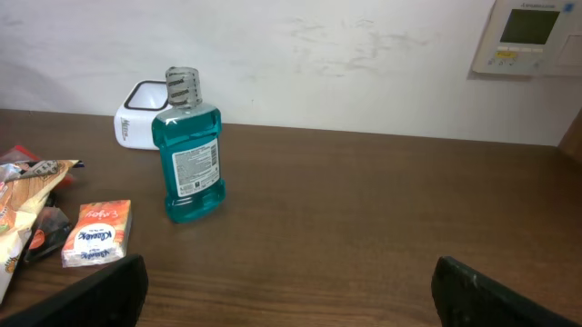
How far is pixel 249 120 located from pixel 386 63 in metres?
0.302

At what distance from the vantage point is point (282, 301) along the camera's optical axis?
271 mm

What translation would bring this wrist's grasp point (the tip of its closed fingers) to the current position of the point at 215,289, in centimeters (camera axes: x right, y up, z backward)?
(-6.9, -8.6, -18.4)

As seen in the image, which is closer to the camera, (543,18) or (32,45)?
(543,18)

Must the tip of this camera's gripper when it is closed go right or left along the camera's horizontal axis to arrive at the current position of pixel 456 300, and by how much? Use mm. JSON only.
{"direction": "right", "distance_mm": 47}

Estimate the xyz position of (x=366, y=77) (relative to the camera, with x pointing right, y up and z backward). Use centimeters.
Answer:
(15.5, 16.9, -58.8)

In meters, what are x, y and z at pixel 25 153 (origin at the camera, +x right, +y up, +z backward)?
(-0.352, 0.012, -0.391)

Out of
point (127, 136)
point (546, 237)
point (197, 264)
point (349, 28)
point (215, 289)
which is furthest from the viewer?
point (349, 28)

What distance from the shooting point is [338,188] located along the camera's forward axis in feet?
1.449

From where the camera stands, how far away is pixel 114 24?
1.809 ft

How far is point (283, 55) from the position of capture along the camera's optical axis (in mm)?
571

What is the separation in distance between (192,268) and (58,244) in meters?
0.141

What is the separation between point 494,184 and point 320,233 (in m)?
0.327

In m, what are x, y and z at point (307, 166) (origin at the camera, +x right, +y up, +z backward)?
(0.032, -0.007, -0.492)

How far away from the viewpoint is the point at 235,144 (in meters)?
0.548

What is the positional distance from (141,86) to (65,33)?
193 mm

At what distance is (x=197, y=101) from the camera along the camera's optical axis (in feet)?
1.042

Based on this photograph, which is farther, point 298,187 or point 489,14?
point 489,14

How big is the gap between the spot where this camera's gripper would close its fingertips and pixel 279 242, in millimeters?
249

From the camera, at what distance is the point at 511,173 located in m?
0.518

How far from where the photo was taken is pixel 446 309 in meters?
0.087

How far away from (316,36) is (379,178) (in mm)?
289

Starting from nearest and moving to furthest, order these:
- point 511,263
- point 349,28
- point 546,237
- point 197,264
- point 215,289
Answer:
point 215,289 < point 197,264 < point 511,263 < point 546,237 < point 349,28

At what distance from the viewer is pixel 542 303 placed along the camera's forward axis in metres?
0.285

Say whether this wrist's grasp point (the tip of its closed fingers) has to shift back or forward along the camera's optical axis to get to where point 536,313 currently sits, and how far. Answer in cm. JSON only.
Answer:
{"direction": "back", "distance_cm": 3.5}

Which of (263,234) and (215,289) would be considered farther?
(263,234)

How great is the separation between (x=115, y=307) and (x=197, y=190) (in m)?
0.274
